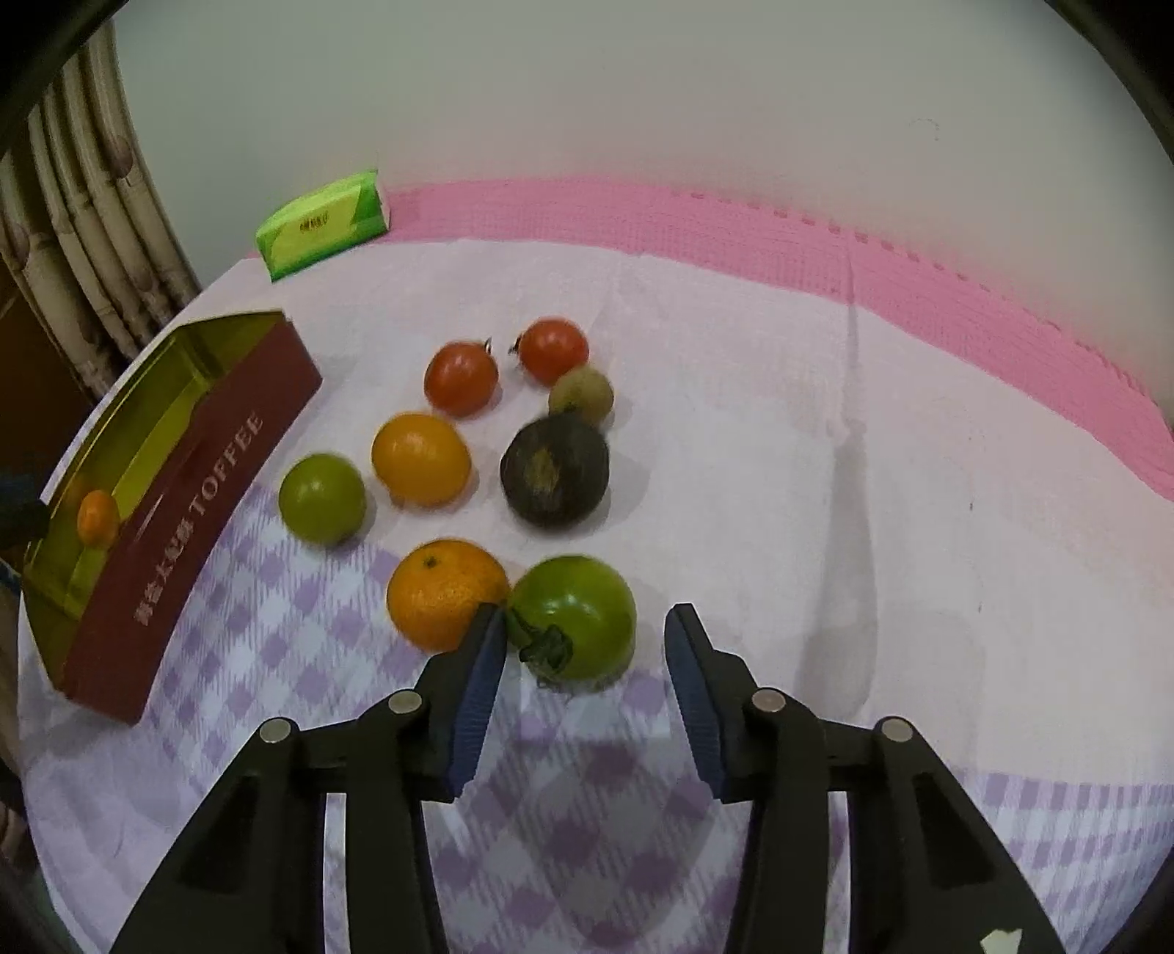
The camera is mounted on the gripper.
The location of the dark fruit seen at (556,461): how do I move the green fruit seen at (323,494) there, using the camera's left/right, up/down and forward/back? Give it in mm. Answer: right by 85, then up by 11, then forward by 2
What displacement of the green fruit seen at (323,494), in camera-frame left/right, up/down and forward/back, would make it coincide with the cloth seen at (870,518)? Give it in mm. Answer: right by 205, then down by 9, then forward by 7
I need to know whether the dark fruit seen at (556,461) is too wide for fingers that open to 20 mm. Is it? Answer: yes
